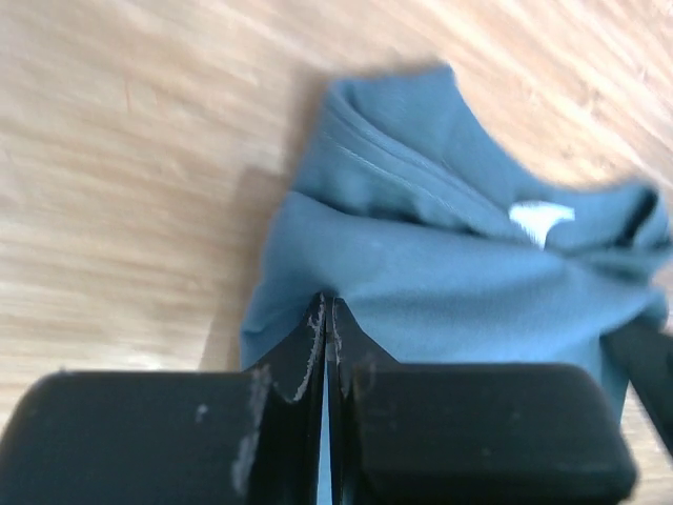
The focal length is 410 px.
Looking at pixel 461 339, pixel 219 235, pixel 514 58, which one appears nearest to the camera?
pixel 219 235

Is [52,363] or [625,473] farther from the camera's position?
[52,363]

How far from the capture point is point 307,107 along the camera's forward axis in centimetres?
13.3

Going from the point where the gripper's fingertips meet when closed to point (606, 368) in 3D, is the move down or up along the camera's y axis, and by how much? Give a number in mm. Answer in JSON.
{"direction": "down", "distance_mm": 49}

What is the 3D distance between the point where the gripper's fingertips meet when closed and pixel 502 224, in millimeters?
89

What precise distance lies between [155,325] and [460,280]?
11.9cm

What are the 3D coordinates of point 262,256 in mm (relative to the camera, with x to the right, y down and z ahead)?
(-25, 0, 140)

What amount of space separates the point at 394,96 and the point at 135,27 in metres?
0.08

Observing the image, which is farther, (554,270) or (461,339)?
(554,270)

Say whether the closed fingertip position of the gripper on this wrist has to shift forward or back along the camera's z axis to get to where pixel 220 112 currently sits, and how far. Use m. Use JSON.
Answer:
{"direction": "back", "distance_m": 0.027}

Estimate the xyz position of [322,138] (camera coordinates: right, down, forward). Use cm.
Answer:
(-0.5, -3.9, 13.7)

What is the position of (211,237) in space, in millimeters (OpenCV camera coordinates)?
(-40, -6, 133)

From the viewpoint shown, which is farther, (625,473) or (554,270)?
(554,270)

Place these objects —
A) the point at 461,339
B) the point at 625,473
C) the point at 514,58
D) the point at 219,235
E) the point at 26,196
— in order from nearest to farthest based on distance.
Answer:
the point at 625,473 → the point at 26,196 → the point at 219,235 → the point at 514,58 → the point at 461,339

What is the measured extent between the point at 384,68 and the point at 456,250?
76 mm

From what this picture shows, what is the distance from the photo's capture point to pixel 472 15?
0.15 metres

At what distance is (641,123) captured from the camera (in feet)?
0.69

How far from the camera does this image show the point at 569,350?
8.88 inches

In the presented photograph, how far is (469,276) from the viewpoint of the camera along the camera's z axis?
0.18 m

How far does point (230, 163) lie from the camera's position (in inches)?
5.05

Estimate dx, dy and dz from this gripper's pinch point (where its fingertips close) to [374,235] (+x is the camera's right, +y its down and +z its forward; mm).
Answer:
(17, -25, 2)

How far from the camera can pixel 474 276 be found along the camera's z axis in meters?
0.18

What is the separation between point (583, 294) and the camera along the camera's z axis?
0.696 ft

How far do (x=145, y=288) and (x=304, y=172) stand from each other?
0.06 metres

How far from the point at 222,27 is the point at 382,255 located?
0.09 m

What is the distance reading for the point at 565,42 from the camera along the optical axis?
17.1 cm

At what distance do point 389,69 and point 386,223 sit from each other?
5.4cm
